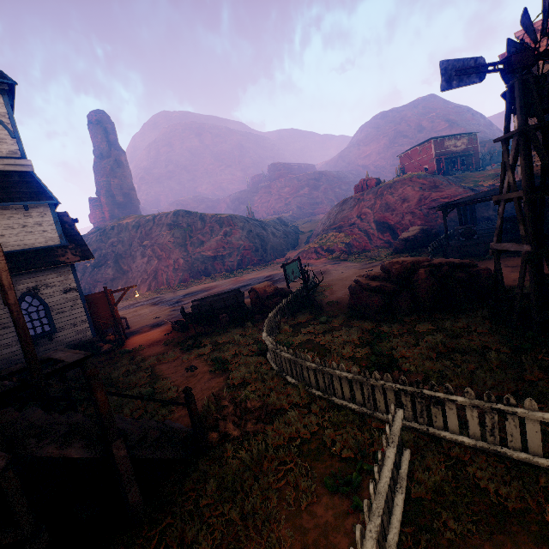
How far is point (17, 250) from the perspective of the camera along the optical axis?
12.4m

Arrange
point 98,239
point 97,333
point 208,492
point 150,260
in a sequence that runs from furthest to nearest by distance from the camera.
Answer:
1. point 98,239
2. point 150,260
3. point 97,333
4. point 208,492

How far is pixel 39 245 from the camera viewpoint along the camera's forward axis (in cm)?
1298

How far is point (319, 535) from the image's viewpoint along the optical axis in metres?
3.69

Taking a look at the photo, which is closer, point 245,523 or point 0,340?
point 245,523

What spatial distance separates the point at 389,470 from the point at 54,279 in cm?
1573

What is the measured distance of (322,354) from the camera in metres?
8.91

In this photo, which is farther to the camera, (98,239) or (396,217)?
(98,239)

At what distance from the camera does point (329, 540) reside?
3.60 m

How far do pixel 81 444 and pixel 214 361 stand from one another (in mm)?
5563

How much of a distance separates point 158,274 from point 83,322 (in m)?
29.0

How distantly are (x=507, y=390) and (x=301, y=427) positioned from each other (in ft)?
14.4

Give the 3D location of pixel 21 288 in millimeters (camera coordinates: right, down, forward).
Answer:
(-11432, 641, 12422)

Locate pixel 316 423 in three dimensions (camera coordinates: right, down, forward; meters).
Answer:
(0.91, 3.19, 5.88)

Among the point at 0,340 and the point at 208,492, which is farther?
the point at 0,340

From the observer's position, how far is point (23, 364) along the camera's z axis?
6.09 metres

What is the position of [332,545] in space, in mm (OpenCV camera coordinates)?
(744, 3491, 3529)

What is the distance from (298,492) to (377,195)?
38.9 meters

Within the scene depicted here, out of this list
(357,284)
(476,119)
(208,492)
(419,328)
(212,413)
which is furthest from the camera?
(476,119)

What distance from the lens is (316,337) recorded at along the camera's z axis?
34.1ft

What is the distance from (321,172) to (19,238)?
245 ft

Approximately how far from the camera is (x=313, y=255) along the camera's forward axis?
35000 millimetres

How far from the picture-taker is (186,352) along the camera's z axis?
11.8m
